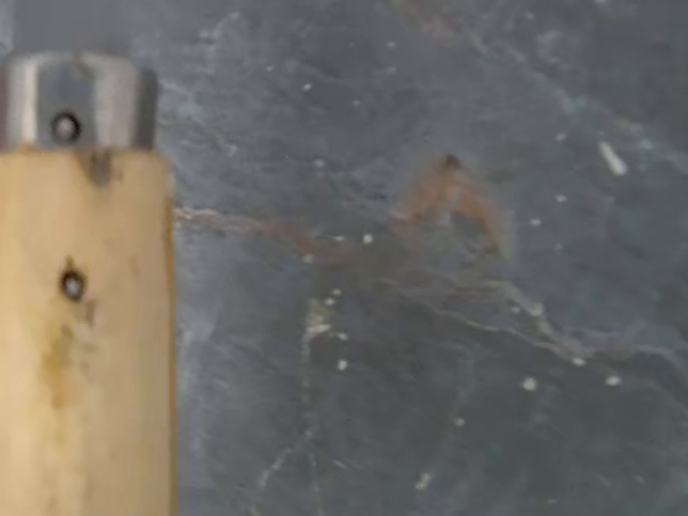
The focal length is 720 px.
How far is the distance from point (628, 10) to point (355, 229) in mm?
52

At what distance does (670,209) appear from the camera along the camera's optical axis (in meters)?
0.146

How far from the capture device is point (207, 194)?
13.4cm

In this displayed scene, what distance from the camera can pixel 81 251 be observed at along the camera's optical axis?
62 millimetres

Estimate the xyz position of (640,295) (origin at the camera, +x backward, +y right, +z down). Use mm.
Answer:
(-146, 45, 7)

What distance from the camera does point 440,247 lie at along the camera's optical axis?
141 millimetres

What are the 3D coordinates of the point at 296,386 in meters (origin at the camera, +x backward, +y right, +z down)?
(-0.137, -0.009, 0.022)

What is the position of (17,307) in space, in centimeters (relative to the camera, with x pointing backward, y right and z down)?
(-6.0, -2.9, 0.4)

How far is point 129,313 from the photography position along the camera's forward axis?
0.064m

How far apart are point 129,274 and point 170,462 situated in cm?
1.9

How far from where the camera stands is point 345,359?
0.138 meters

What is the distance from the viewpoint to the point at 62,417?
0.200 feet

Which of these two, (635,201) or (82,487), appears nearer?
(82,487)

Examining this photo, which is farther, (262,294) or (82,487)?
(262,294)

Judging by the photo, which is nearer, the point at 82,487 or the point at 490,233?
the point at 82,487

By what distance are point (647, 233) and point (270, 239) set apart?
6.0 centimetres

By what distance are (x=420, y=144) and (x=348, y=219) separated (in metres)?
0.016

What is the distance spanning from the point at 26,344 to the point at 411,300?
0.291 ft

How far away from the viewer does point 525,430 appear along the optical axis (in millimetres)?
144

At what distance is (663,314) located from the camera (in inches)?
5.77
